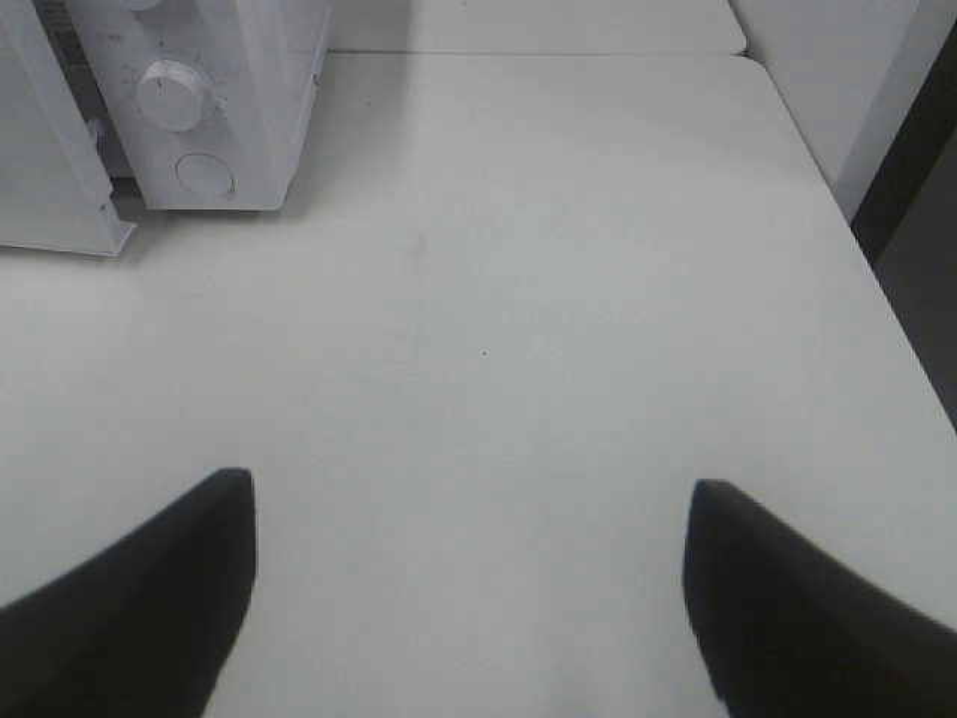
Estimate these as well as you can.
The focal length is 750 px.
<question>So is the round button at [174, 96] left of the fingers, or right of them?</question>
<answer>Left</answer>
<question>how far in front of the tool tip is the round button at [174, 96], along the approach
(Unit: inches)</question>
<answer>~13.7 inches</answer>
